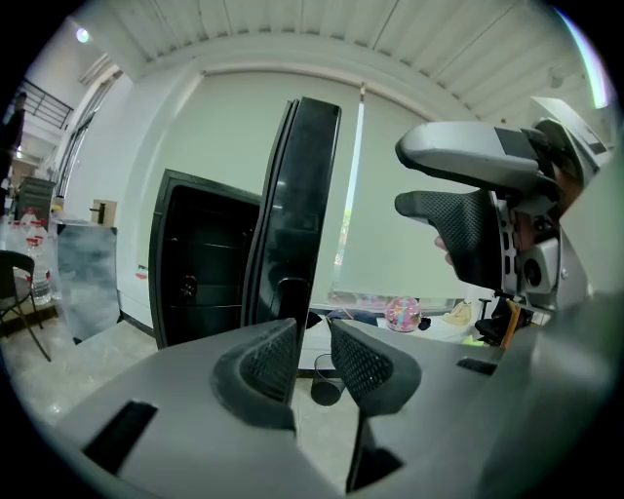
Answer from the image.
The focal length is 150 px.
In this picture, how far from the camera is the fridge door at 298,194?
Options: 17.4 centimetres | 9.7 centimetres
9.7 centimetres
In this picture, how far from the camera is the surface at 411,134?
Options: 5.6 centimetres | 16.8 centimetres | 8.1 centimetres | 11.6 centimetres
5.6 centimetres
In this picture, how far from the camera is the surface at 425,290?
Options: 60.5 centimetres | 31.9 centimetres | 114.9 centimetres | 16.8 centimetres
114.9 centimetres
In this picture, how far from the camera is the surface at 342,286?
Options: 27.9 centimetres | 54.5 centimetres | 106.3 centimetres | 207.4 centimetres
106.3 centimetres
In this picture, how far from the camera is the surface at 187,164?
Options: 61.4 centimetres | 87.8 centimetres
87.8 centimetres
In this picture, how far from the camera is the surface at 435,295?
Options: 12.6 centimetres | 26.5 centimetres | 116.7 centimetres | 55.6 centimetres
116.7 centimetres
